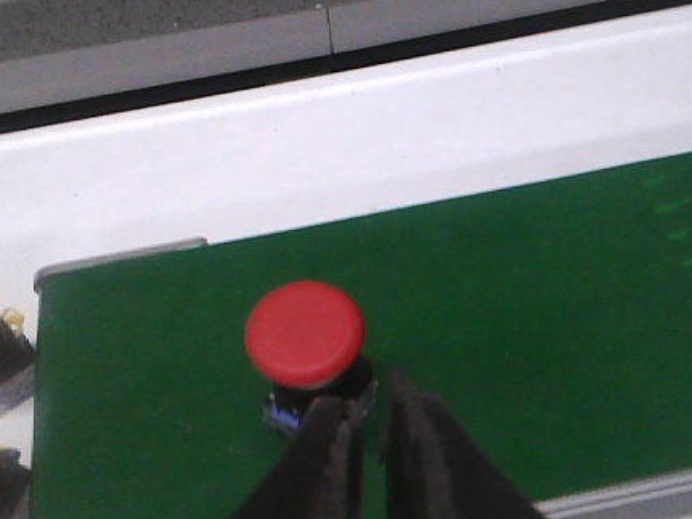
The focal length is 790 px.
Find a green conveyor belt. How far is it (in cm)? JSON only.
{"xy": [646, 318], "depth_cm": 33.1}
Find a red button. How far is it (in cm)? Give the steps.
Pixel: (307, 326)
Edges: (246, 335), (363, 335)
Apparent size = 363 − 246 = 117 px
Real size ≈ 4.1 cm
Distance = focal length × real size ÷ apparent size = 790 × 4.1 ÷ 117 = 27.7 cm
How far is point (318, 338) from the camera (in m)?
0.27
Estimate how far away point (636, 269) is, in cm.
34.4
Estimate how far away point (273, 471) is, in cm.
9.3
